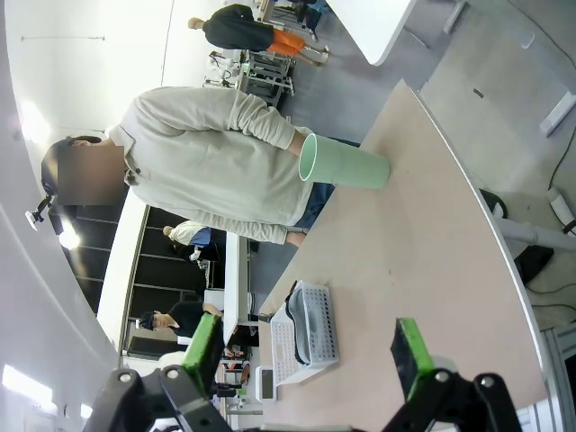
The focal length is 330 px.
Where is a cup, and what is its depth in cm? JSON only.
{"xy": [347, 166], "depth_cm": 56.2}
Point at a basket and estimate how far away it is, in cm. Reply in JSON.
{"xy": [317, 335], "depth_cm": 69.7}
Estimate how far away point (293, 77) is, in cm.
481.3
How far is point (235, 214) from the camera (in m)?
1.007
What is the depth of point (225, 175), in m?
0.905
